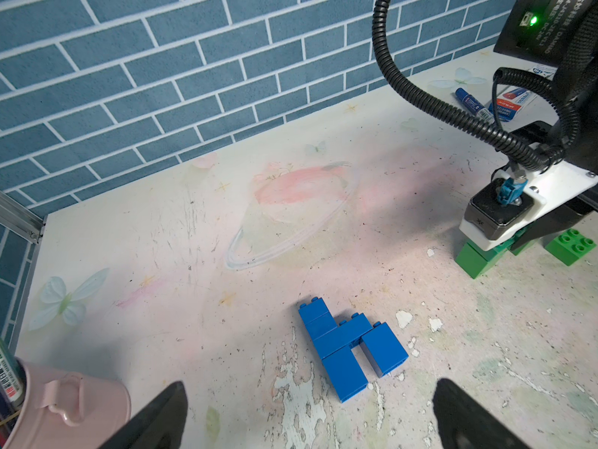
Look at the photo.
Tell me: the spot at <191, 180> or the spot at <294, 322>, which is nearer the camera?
The spot at <294, 322>.
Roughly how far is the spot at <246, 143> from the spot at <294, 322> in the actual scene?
37 cm.
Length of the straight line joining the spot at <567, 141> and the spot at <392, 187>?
24 cm.
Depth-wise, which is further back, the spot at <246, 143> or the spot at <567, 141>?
The spot at <246, 143>.
